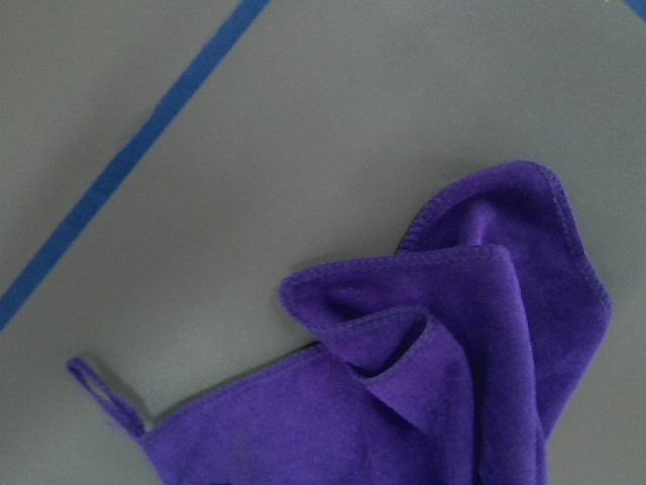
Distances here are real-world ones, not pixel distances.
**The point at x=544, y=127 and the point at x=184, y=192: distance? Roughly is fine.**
17 cm

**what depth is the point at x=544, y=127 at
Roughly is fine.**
22 cm

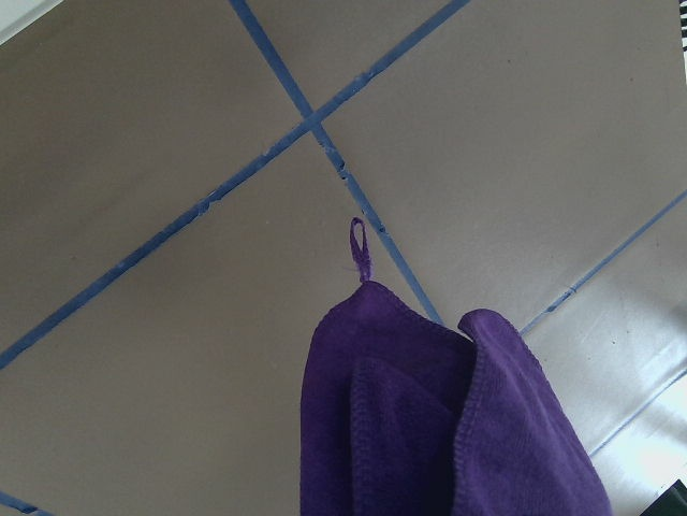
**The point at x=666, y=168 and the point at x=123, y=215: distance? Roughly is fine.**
63 cm

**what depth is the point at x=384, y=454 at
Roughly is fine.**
17 cm

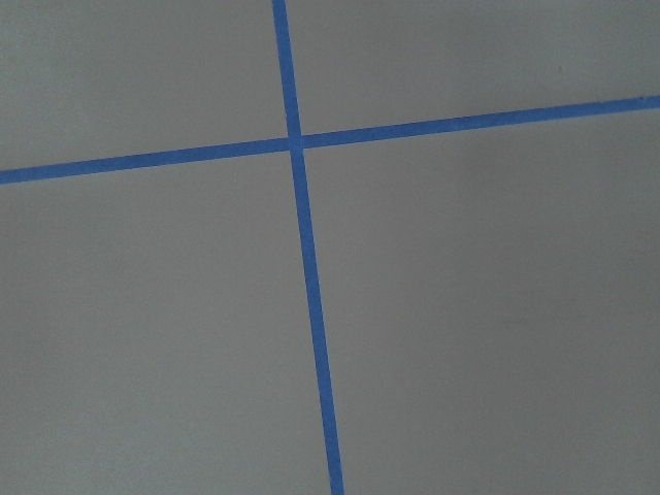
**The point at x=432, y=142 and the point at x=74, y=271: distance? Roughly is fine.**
28 cm

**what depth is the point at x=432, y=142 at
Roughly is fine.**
36 cm

